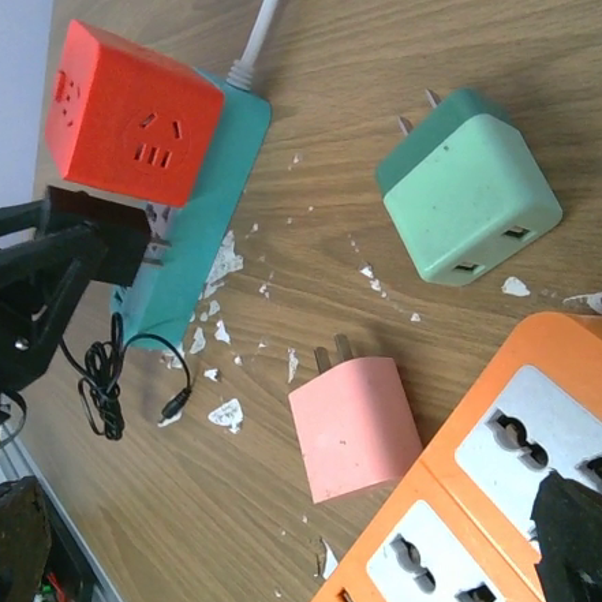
Operator: A shout from the camera bounces off each object. Which of the red cube socket or the orange power strip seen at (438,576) sends its echo back slower?
1. the orange power strip
2. the red cube socket
Robot: 2
Operator: Would the horizontal pixel coordinate of the centre be smaller than that of the orange power strip?
1. no
2. yes
Robot: 2
Operator: With focus locked on the red cube socket, does the orange power strip sit behind the focus or in front of the focus?
1. in front of the focus
2. behind the focus
Robot: 1
Operator: Which has less clearance from the photo's top edge, the red cube socket or the orange power strip?
1. the orange power strip
2. the red cube socket
Robot: 2
Operator: Slicing the image top to bottom at a point between the orange power strip and the red cube socket, would the red cube socket be in the right or left half?
1. right
2. left
Robot: 2
Operator: Which edge of the red cube socket, left or right as the camera sees it, should a person grab to hold it at the end farthest from the gripper?
1. left
2. right
Robot: 1
